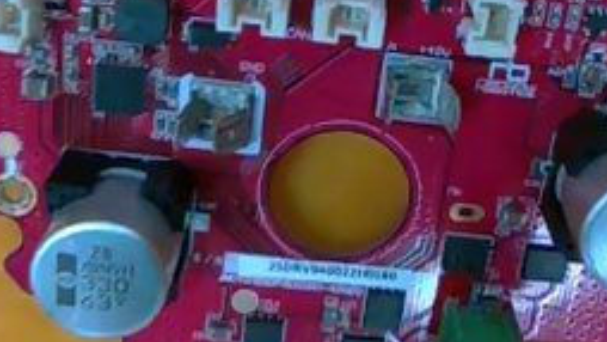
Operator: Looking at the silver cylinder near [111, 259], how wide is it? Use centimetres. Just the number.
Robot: 1.7
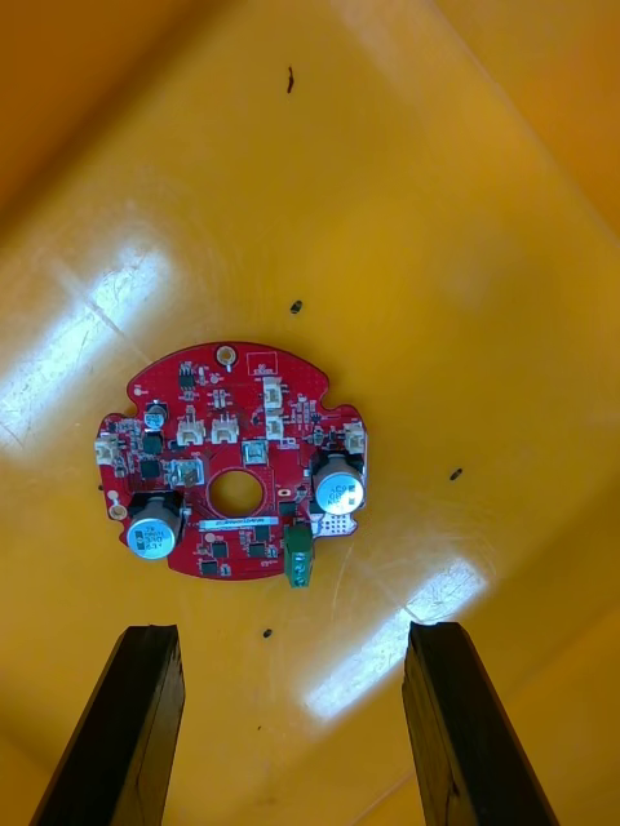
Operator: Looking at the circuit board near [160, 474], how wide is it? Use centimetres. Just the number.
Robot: 8.9
